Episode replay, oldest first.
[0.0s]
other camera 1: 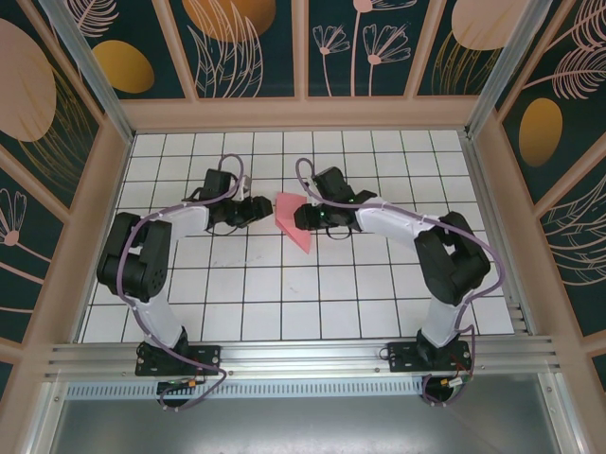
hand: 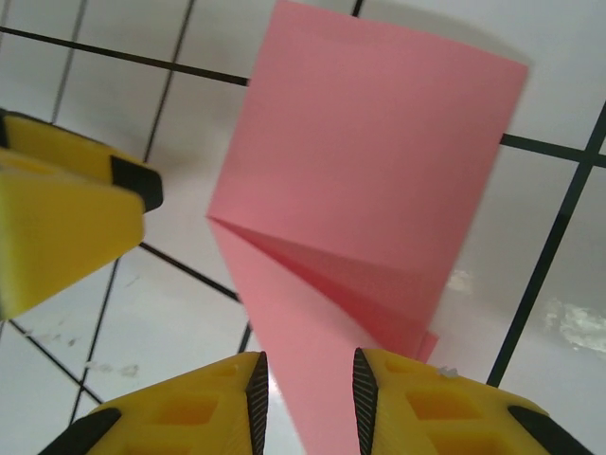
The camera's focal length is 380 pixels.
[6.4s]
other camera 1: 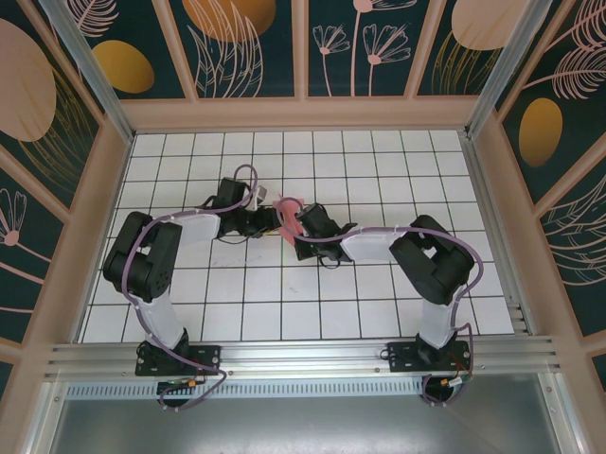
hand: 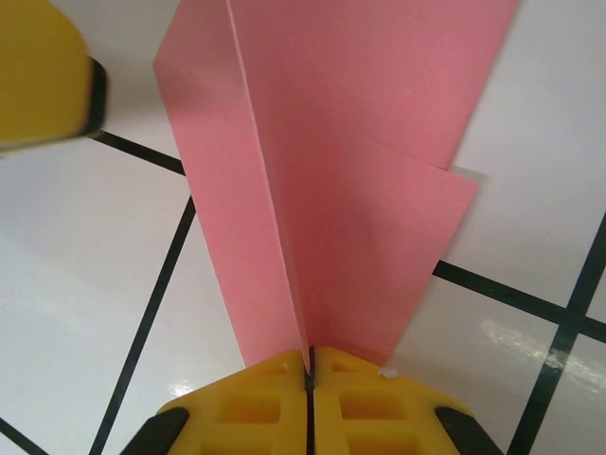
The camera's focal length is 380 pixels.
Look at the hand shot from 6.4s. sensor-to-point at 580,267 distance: 8.2cm.
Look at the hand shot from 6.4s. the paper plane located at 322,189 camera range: 9.8cm.
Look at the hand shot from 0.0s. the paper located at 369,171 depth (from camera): 15.4cm.
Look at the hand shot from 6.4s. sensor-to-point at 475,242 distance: 8.8cm.
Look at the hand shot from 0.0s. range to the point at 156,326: 20.5cm.
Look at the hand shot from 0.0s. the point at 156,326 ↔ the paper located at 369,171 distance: 14.2cm.
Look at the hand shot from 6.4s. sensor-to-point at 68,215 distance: 12.3cm.
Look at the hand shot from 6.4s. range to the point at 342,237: 9.5cm.
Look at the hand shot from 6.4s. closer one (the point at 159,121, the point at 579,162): The point at 579,162.
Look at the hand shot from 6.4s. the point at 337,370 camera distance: 7.8cm.
